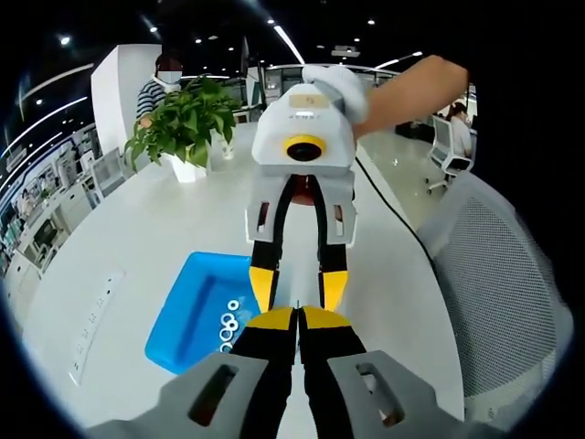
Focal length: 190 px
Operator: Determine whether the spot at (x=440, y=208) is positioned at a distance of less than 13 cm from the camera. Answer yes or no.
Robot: No.
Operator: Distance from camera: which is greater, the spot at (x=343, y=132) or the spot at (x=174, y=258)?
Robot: spot at (x=174, y=258)
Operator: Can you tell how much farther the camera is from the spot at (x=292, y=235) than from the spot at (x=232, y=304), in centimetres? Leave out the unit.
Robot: 11.2
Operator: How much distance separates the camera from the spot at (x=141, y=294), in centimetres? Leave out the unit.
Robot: 23.4
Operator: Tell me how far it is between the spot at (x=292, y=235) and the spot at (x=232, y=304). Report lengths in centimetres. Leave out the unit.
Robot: 16.3
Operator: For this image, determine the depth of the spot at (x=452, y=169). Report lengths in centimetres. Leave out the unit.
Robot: 157.5
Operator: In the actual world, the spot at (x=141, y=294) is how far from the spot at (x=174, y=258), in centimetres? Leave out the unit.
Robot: 10.0
